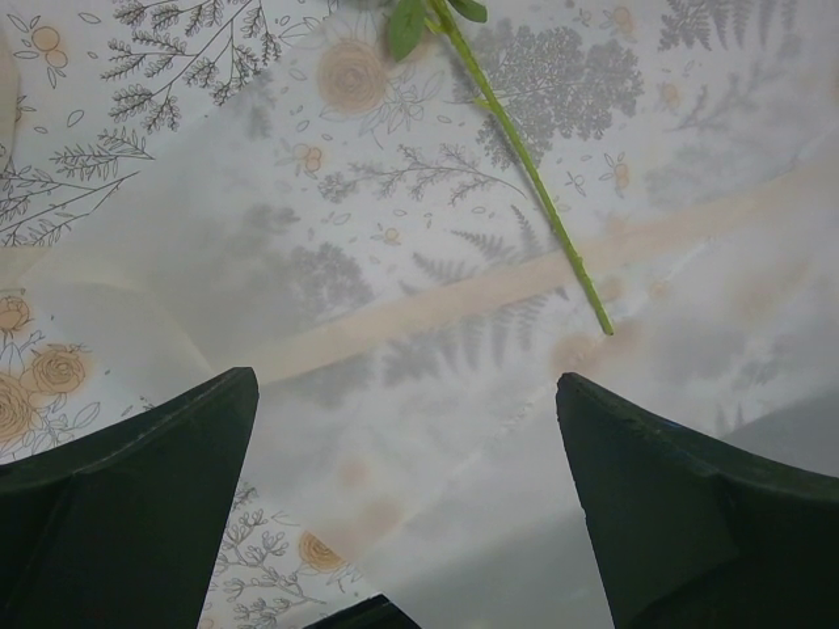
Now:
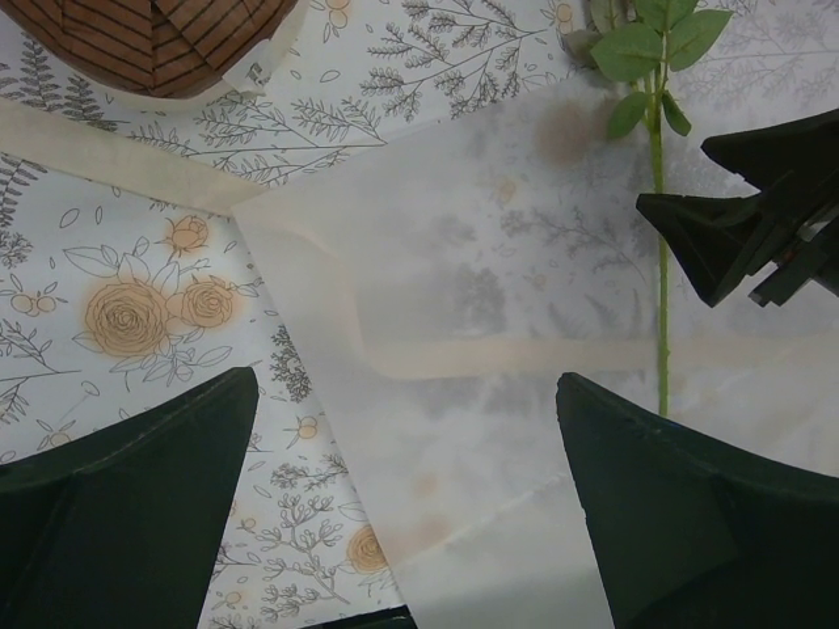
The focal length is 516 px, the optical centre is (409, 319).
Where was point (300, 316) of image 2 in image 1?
[150, 353]
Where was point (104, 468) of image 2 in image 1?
on the gripper
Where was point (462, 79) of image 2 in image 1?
[212, 64]
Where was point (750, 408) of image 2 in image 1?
[720, 285]
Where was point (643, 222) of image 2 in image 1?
[491, 130]
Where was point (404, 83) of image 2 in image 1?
[153, 94]
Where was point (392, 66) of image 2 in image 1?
[133, 82]
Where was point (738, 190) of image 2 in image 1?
[602, 51]
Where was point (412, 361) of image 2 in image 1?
[284, 359]
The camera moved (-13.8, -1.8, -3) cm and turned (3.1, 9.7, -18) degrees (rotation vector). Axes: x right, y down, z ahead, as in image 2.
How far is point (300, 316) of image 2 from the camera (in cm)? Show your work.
In image 1: (150, 353)
Lens distortion: small
With the camera's turn undone = (150, 353) rotated by (-3.1, -9.7, 18) degrees = (28, 280)
Shift in x = 28 - 300 = -272 px
Pixels from centre = 28 - 409 = -381 px
Depth = (focal length * move right - pixels from centre * move ahead) / shift = (516 * (-13.8) - (-381) * (-3)) / (-272) = (-7120.8 - 1143) / (-272) = -8263.8 / (-272) = 30.4 cm
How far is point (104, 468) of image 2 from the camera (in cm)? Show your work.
In image 1: it moves with the camera, so can't triangulate
Depth ≈ 7.7 cm
